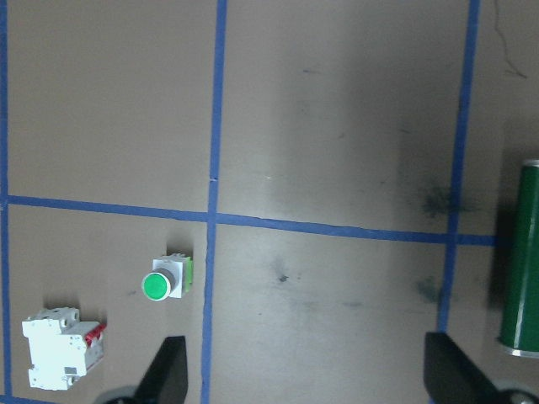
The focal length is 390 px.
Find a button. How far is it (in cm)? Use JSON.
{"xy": [166, 280], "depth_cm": 35.6}
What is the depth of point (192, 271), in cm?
41.4
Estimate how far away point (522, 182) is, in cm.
31.6
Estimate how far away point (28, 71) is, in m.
0.42
